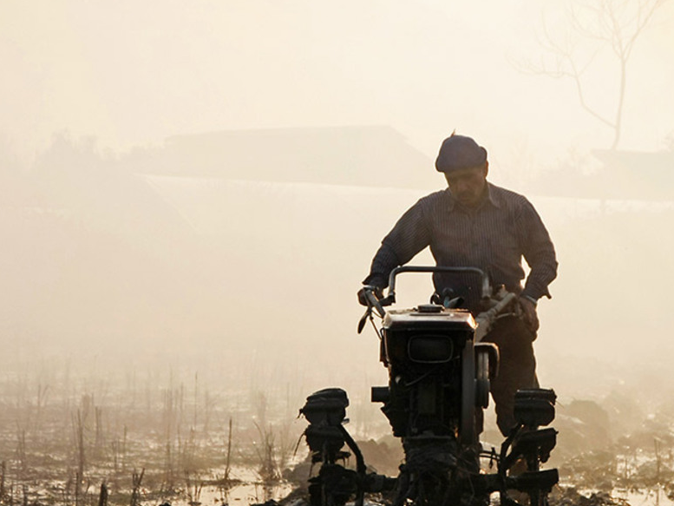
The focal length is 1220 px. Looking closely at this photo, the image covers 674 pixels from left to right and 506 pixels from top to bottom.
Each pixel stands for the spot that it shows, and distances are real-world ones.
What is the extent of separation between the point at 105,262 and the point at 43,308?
6835mm

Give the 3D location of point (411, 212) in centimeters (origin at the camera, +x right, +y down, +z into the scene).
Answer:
(57, -31, 935)

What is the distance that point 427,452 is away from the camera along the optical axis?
758cm

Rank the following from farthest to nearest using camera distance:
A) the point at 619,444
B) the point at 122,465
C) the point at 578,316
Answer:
the point at 578,316, the point at 619,444, the point at 122,465

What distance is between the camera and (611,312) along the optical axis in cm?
4021

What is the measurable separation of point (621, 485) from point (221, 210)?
4735 cm

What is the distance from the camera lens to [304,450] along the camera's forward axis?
13.9 metres

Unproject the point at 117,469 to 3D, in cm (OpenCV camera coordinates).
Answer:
(-216, 214, 1206)

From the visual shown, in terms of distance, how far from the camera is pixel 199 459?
1305 cm

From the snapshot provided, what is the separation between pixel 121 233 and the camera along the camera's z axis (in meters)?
56.0

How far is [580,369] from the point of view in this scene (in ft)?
84.8

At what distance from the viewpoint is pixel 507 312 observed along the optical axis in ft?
28.7

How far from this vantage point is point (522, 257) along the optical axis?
9.61m

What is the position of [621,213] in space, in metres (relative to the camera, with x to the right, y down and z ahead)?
(12.29, -1.69, 52.87)

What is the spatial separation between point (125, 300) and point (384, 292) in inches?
1531

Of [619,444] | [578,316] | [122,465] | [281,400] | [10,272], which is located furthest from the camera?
[10,272]

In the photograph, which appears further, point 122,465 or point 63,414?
point 63,414

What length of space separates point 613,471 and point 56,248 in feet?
143

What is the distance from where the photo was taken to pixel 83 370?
24.1 meters

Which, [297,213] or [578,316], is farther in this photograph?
[297,213]

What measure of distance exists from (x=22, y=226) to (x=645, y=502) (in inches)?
1836

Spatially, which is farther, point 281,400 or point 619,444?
point 281,400

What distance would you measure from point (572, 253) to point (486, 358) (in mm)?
40202
